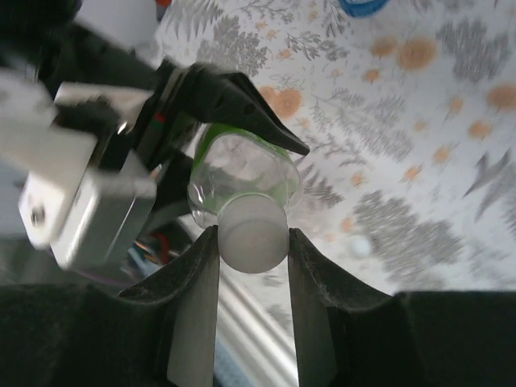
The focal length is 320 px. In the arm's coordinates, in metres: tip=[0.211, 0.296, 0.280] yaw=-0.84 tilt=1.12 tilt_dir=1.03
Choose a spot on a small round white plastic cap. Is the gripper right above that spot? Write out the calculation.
Small round white plastic cap: at (253, 229)
Spot straight below the gripper: (255, 232)
Error right in the picture ≈ 0.010 m
Error up in the picture ≈ 0.001 m
Picture right, in the arm's axes = (cos(yaw), sin(yaw)) = (cos(-0.84), sin(-0.84)) = (0.667, -0.745)
Picture up, in the arm's axes = (-sin(yaw), cos(yaw)) = (0.745, 0.667)
Move = error right × picture right + error up × picture up = 0.010 × (0.667, -0.745) + 0.001 × (0.745, 0.667) = (0.007, -0.007) m
Target = tip + move = (0.211, 0.296) + (0.007, -0.007) = (0.218, 0.289) m
Length of the move = √(0.007² + (-0.007)²) = 0.010 m
Lined up (within 0.02 m)? 0.010 < 0.02, so yes
